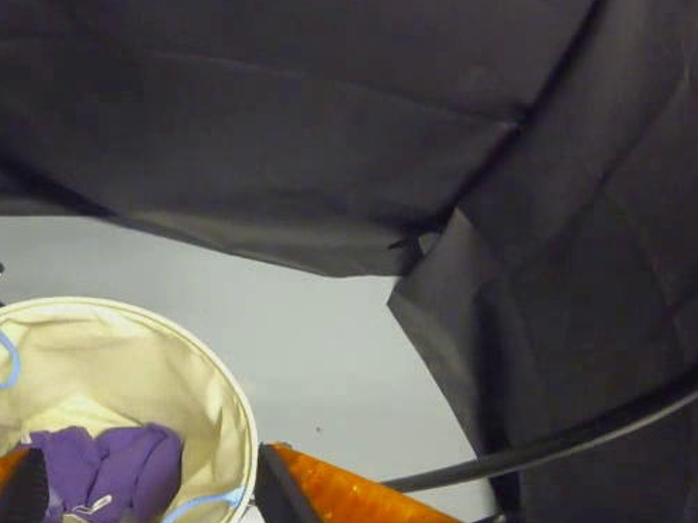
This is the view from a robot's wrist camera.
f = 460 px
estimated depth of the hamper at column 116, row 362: 53.4 centimeters
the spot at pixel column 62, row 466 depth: 50.9 centimeters
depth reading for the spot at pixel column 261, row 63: 70.2 centimeters
